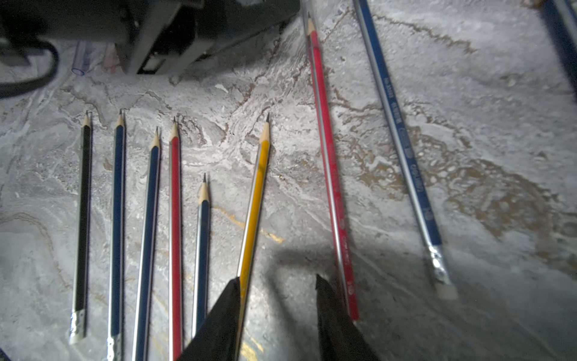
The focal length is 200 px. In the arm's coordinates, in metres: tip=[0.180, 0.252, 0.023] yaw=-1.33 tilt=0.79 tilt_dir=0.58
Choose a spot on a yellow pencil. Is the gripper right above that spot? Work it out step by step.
Yellow pencil: pixel (254, 200)
Spot straight below the gripper: (290, 284)
Offset right in the image ≈ -0.020 m
Offset up in the image ≈ 0.043 m
Image right, in the arm's axes = (cos(yaw), sin(yaw)) = (cos(-1.33), sin(-1.33)) = (0.238, -0.971)
Image up, in the arm's axes = (-sin(yaw), cos(yaw)) = (0.971, 0.238)
Move = offset right × image right + offset up × image up = -0.020 × (0.238, -0.971) + 0.043 × (0.971, 0.238) = (0.037, 0.030) m
New position = tip + move = (0.180, 0.252) + (0.037, 0.030) = (0.217, 0.282) m
Distance to move = √(0.037² + 0.030²) = 0.048 m
Lined up (within 0.02 m)? 0.048 ≥ 0.02, so no
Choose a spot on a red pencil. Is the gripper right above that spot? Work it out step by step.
Red pencil: pixel (329, 163)
Spot straight below the gripper: (290, 284)
Offset right in the image ≈ 0.025 m
Offset up in the image ≈ 0.061 m
Image right, in the arm's axes = (cos(yaw), sin(yaw)) = (cos(-1.33), sin(-1.33)) = (0.238, -0.971)
Image up, in the arm's axes = (-sin(yaw), cos(yaw)) = (0.971, 0.238)
Move = offset right × image right + offset up × image up = 0.025 × (0.238, -0.971) + 0.061 × (0.971, 0.238) = (0.065, -0.010) m
New position = tip + move = (0.180, 0.252) + (0.065, -0.010) = (0.245, 0.242) m
Distance to move = √(0.065² + (-0.010)²) = 0.066 m
Lined up (within 0.02 m)? 0.066 ≥ 0.02, so no
